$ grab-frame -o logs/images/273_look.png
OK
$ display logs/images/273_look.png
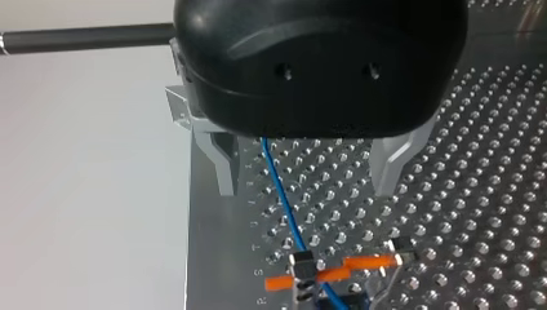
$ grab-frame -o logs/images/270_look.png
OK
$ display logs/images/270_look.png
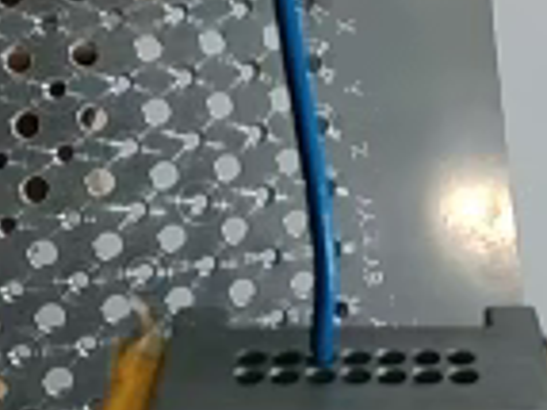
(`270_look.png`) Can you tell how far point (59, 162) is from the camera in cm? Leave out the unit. 35.9
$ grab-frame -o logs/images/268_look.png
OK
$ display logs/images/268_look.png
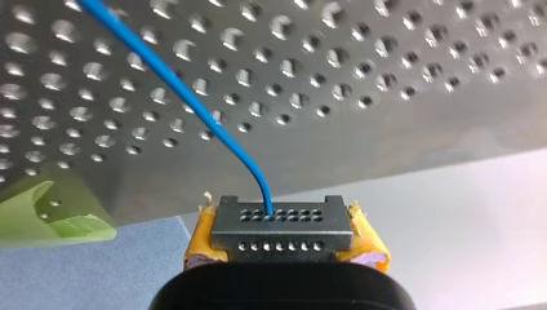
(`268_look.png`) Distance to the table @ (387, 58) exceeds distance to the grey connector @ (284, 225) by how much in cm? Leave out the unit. 5.2
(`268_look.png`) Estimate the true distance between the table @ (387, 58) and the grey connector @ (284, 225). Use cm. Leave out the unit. 9.5
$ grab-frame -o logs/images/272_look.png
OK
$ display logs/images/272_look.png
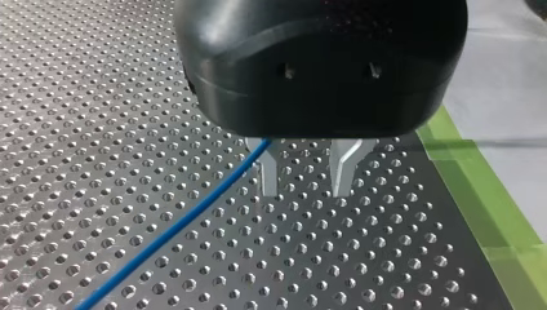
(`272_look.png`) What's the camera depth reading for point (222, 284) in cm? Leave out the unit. 27.1
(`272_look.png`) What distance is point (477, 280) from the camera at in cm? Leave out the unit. 27.6
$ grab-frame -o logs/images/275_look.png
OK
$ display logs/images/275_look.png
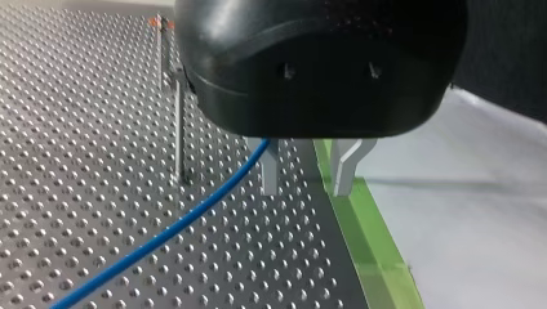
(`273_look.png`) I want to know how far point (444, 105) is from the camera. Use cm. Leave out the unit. 39.2
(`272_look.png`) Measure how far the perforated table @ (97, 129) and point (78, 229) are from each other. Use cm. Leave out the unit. 11.8
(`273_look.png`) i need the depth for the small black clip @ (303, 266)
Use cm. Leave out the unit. 9.7
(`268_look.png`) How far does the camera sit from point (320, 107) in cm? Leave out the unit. 19.0
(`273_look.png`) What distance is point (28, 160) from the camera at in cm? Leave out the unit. 36.3
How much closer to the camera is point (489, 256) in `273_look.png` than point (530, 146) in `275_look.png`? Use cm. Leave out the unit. 28.6
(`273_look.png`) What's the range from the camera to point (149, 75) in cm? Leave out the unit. 47.2
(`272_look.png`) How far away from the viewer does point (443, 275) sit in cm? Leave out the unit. 27.8
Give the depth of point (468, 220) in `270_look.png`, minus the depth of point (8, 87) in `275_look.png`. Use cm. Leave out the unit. -8.7
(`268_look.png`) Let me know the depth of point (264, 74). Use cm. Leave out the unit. 17.2
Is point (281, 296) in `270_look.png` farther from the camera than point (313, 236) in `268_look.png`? yes
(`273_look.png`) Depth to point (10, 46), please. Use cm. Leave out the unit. 51.9
